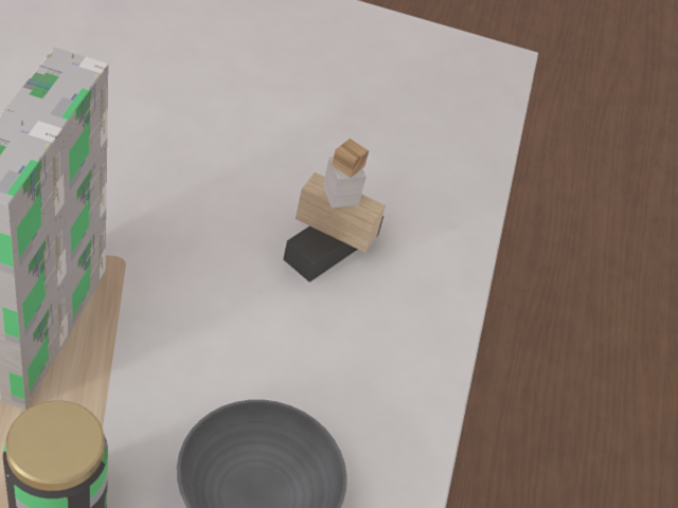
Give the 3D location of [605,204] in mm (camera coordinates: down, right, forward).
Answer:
(-126, 683, 2742)

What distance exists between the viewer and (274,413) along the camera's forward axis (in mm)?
1008

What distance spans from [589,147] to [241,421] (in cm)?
208.0

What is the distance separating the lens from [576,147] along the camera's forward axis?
113.22 inches

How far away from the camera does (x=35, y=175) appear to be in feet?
2.723

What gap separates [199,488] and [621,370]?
1608 millimetres

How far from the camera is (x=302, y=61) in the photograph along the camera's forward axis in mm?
1426

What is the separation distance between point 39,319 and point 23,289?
2.92 inches

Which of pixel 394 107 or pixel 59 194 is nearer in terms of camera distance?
pixel 59 194

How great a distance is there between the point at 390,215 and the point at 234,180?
0.190 metres

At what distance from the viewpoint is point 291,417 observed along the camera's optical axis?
3.301 feet

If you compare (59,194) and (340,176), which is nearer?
(59,194)

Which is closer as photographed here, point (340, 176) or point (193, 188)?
point (340, 176)

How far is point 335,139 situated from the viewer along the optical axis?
133.4 cm

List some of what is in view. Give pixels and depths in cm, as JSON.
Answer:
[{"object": "jar", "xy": [56, 458], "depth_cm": 83.0}, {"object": "block", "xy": [339, 220], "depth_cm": 115.4}, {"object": "box", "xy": [33, 224], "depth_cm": 86.1}]

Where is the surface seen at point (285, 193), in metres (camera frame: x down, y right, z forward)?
(-0.072, -0.063, 1.256)

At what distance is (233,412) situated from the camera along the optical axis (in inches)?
39.27

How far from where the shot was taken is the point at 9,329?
0.912 meters
